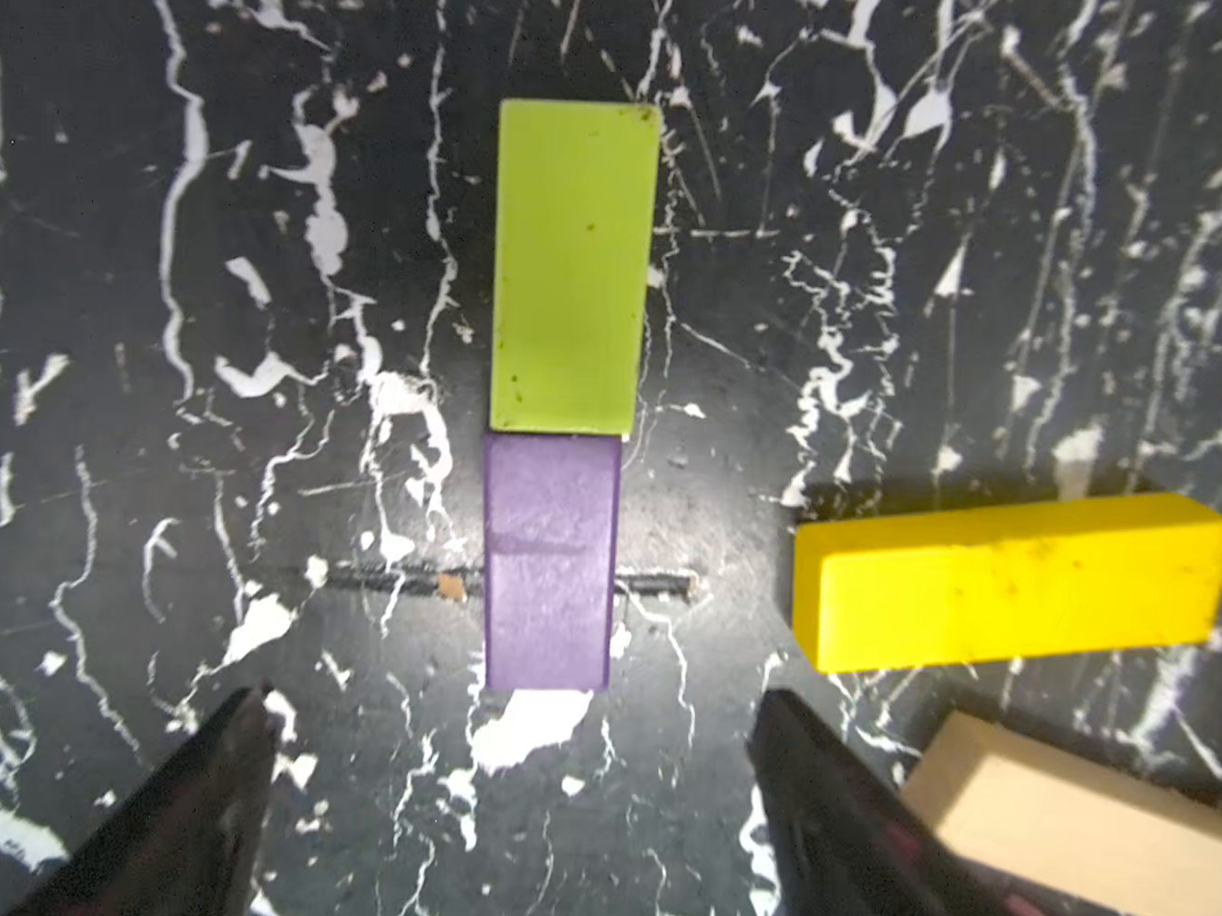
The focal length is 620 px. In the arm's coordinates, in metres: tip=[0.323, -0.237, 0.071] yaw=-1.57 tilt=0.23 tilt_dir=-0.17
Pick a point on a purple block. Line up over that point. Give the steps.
Purple block: at (552, 559)
Where the gripper would land: (515, 572)
Offset right in the image ≈ 0.008 m
Offset up in the image ≈ 0.003 m
Image right, in the arm's axes = (cos(yaw), sin(yaw)) = (cos(-1.57), sin(-1.57)) = (0.001, -1.000)
Image up, in the arm's axes = (-sin(yaw), cos(yaw)) = (1.000, 0.001)
Move = offset right × image right + offset up × image up = 0.008 × (0.001, -1.000) + 0.003 × (1.000, 0.001) = (0.003, -0.008) m
New position = tip + move = (0.323, -0.237) + (0.003, -0.008) = (0.326, -0.245) m
Distance to move = √(0.003² + (-0.008)²) = 0.009 m
Lined up already (within 0.02 m)? 0.009 < 0.02, so yes
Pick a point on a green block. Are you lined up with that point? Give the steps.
Green block: at (571, 265)
Where the gripper would land: (515, 572)
Offset right in the image ≈ 0.011 m
Offset up in the image ≈ 0.063 m
Image right, in the arm's axes = (cos(yaw), sin(yaw)) = (cos(-1.57), sin(-1.57)) = (0.001, -1.000)
Image up, in the arm's axes = (-sin(yaw), cos(yaw)) = (1.000, 0.001)
Move = offset right × image right + offset up × image up = 0.011 × (0.001, -1.000) + 0.063 × (1.000, 0.001) = (0.063, -0.011) m
New position = tip + move = (0.323, -0.237) + (0.063, -0.011) = (0.386, -0.248) m
Distance to move = √(0.063² + (-0.011)²) = 0.064 m
Lined up (within 0.02 m)? 0.064 ≥ 0.02, so no
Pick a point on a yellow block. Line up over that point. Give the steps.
Yellow block: at (1008, 583)
Where the gripper would land: (515, 572)
Offset right in the image ≈ 0.110 m
Offset up in the image ≈ -0.004 m
Image right, in the arm's axes = (cos(yaw), sin(yaw)) = (cos(-1.57), sin(-1.57)) = (0.001, -1.000)
Image up, in the arm's axes = (-sin(yaw), cos(yaw)) = (1.000, 0.001)
Move = offset right × image right + offset up × image up = 0.110 × (0.001, -1.000) + (-0.004) × (1.000, 0.001) = (-0.004, -0.110) m
New position = tip + move = (0.323, -0.237) + (-0.004, -0.110) = (0.319, -0.347) m
Distance to move = √((-0.004)² + (-0.110)²) = 0.110 m
Lined up already (within 0.02 m)? 0.110 ≥ 0.02, so no
